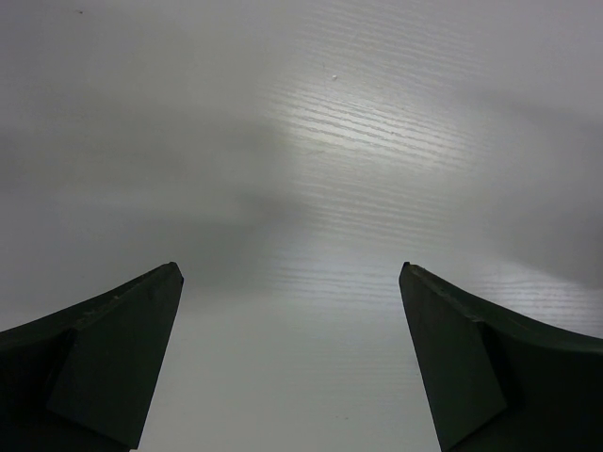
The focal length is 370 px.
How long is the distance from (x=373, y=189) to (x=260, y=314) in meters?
0.100

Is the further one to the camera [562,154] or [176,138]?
[562,154]

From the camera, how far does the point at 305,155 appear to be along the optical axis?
0.198m

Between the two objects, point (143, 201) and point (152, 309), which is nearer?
point (152, 309)

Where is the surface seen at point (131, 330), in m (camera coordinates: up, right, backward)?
(-0.031, -0.051, -0.108)

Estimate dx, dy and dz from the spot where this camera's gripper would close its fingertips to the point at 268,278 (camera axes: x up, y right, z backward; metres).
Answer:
(-0.012, -0.015, -0.068)

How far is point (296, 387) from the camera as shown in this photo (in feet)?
0.813

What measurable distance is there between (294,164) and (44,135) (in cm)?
11.9

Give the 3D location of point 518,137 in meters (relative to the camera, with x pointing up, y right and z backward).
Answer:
(0.054, 0.130, -0.222)

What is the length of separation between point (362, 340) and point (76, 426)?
189mm

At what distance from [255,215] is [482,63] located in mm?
151

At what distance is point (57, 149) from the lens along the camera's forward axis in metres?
0.172

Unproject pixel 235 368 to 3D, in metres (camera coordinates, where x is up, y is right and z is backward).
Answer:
(-0.090, -0.044, -0.232)

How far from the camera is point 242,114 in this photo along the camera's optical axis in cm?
18.5

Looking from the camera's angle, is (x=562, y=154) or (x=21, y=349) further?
(x=562, y=154)

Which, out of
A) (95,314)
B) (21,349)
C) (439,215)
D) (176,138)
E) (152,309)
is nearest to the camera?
(21,349)

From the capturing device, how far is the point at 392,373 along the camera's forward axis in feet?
0.859

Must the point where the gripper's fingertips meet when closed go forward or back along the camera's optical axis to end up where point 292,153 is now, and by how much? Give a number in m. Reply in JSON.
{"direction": "forward", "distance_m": 0.047}

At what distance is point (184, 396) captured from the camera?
0.231 meters

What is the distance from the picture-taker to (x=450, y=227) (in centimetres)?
23.2

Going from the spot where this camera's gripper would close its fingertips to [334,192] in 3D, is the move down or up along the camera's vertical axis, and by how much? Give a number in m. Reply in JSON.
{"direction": "up", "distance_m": 0.038}

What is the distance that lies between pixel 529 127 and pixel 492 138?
0.025 m

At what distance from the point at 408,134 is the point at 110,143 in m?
0.155

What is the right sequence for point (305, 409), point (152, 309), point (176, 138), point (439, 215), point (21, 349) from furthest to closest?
1. point (305, 409)
2. point (439, 215)
3. point (176, 138)
4. point (152, 309)
5. point (21, 349)

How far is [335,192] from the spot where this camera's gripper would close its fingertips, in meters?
0.074

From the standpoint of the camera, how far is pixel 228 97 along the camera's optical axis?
181 mm

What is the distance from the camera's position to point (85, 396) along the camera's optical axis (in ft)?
0.281
